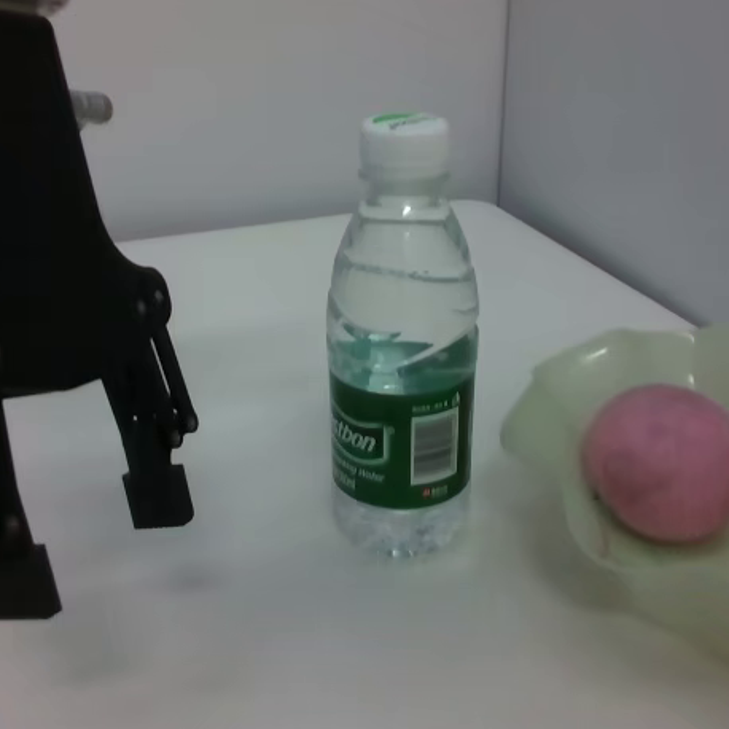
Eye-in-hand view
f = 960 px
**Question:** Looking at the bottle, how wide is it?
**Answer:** 0.057 metres

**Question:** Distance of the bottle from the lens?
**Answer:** 0.351 metres

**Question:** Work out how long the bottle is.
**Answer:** 0.176 metres

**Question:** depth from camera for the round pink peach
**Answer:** 0.384 metres

